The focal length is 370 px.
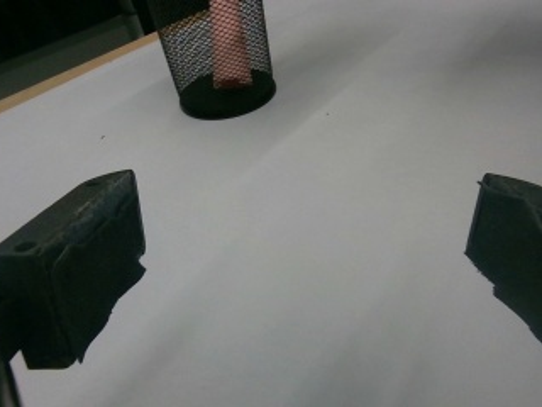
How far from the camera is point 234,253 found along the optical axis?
185 millimetres

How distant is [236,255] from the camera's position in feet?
0.603

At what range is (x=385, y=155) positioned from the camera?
0.227m

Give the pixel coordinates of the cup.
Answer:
(215,58)

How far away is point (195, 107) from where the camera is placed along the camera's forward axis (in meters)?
0.292

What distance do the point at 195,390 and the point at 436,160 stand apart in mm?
178

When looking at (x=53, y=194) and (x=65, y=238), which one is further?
(x=53, y=194)

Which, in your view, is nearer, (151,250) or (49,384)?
(49,384)

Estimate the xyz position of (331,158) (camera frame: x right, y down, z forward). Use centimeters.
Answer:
(3.8, -2.8, 23.2)

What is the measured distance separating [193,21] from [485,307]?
0.804ft

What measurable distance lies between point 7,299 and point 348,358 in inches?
4.43

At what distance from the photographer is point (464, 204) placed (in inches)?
7.38

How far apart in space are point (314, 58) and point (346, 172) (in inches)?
7.17

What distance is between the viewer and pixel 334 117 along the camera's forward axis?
0.880 feet

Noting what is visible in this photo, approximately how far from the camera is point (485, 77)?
28.4cm

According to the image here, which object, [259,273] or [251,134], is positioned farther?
[251,134]

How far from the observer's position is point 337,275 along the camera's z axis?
0.166 meters

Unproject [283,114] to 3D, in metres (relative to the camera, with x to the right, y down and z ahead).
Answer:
(0.010, -0.068, 0.281)
